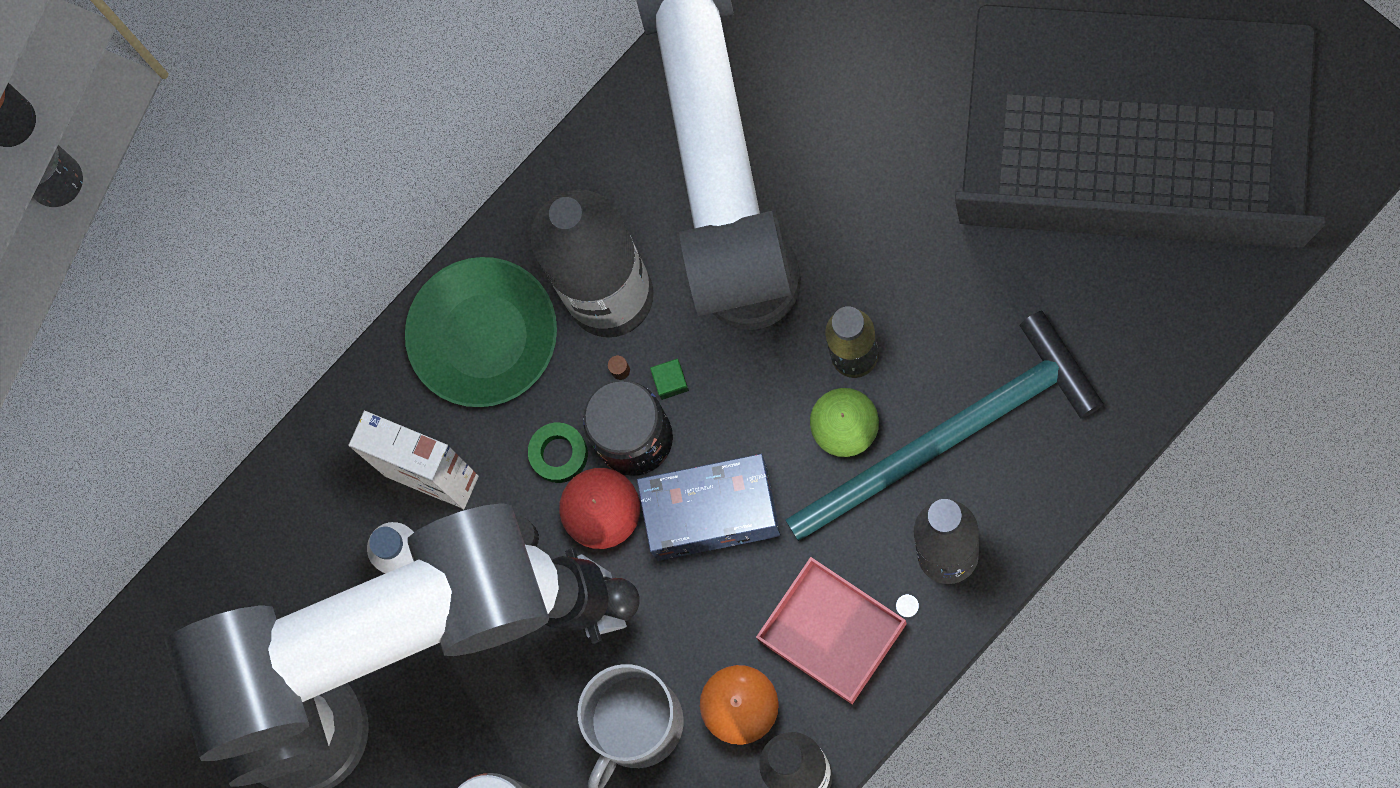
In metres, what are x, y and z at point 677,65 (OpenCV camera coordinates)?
(-0.020, -0.295, 2.553)

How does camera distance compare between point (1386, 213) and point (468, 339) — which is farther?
point (1386, 213)

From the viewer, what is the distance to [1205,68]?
283.5cm

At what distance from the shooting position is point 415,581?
2.469 meters

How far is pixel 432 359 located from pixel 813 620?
18.27 inches

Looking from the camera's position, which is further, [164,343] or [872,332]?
[164,343]

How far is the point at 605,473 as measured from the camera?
108.75 inches

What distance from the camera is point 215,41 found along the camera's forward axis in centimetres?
379.7

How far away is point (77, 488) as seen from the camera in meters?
3.690

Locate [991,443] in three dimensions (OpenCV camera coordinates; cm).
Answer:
(28.6, 4.9, 279.2)

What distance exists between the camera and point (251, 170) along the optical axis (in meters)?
3.755

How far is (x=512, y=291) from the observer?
286.2 centimetres

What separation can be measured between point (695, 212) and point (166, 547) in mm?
712

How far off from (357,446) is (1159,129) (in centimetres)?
85.2

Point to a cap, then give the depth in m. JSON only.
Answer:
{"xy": [618, 367], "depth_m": 2.816}

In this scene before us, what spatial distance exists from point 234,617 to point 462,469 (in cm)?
39.4

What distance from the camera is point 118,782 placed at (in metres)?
2.809
